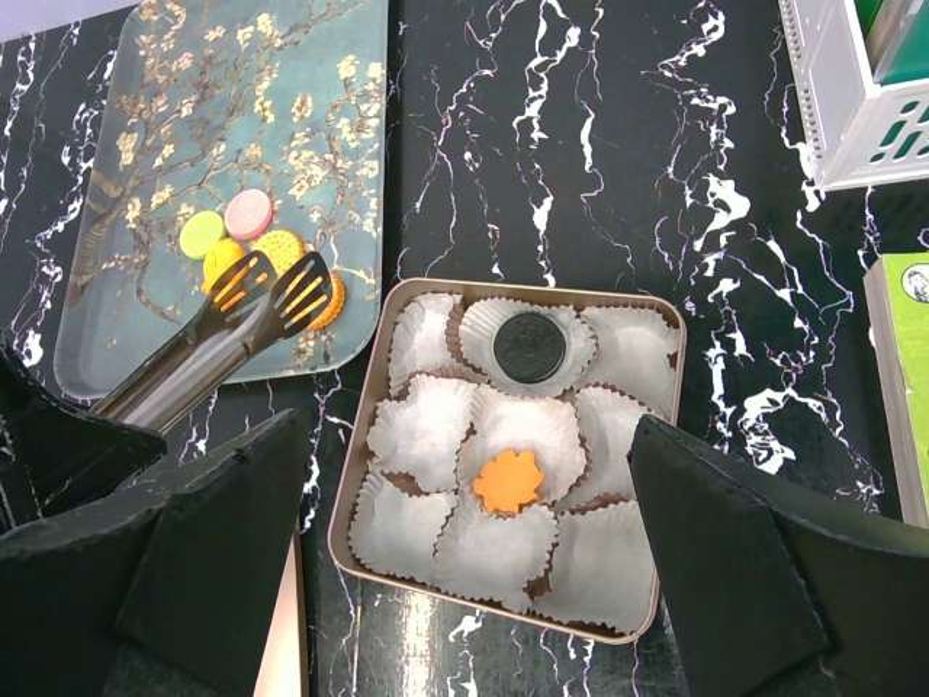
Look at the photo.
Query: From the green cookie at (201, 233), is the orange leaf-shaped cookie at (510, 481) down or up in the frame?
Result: down
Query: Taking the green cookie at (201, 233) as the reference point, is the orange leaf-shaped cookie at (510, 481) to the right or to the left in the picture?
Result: right
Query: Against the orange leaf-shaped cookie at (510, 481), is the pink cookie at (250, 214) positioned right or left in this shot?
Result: left
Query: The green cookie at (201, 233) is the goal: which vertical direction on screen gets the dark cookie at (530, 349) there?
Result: up
